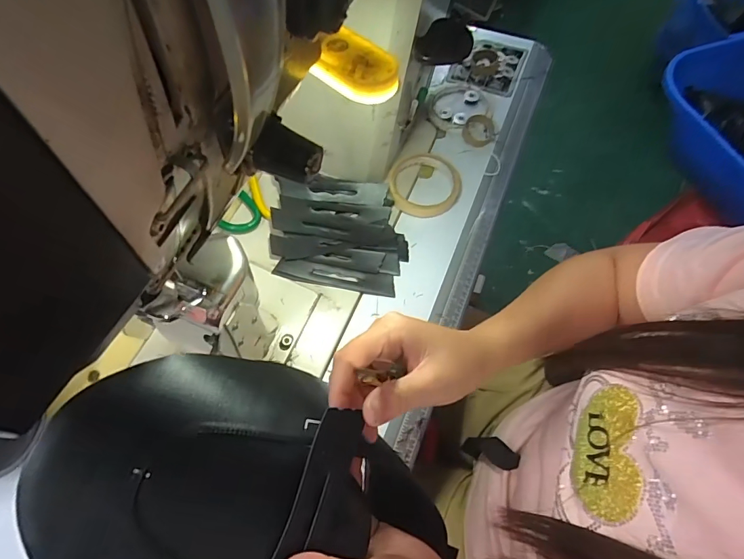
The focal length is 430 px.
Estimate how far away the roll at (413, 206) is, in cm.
53.0
